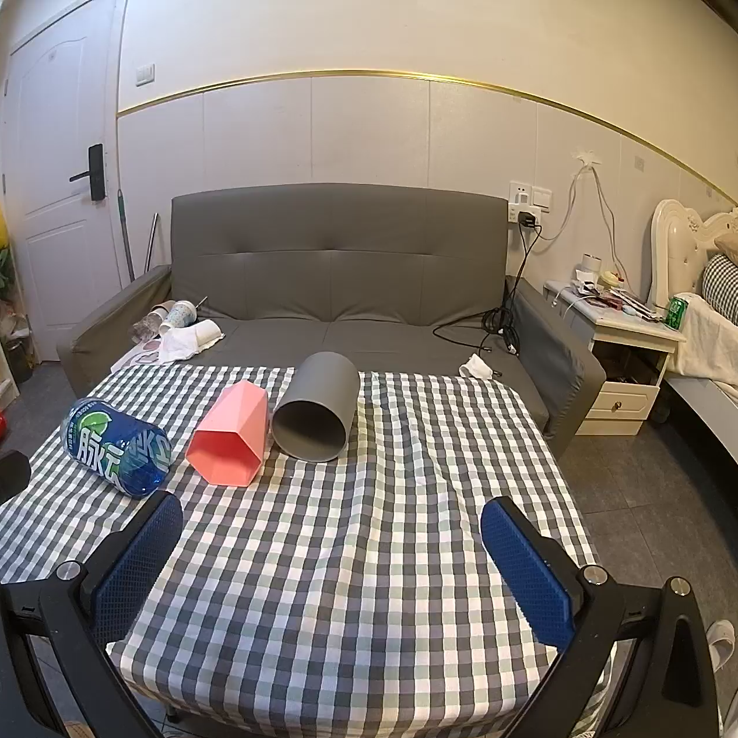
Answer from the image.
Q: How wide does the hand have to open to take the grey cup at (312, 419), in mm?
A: ~66 mm
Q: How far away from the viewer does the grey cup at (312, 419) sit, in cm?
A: ~37.3 cm
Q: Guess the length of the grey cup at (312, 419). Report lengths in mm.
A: ~113 mm
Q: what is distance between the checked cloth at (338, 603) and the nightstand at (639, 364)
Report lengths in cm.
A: ~140.4 cm
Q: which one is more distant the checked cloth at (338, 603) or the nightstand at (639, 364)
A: the nightstand
